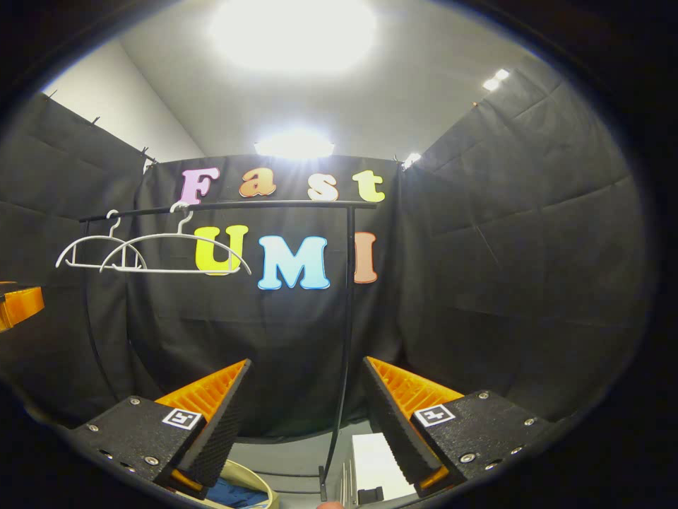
the spot at pixel x=204, y=102 range from camera: 146 cm
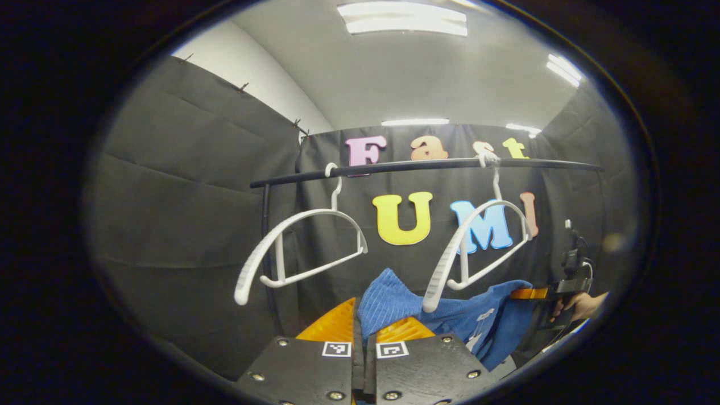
the blue garment at x=393, y=301 range from camera: 10 cm
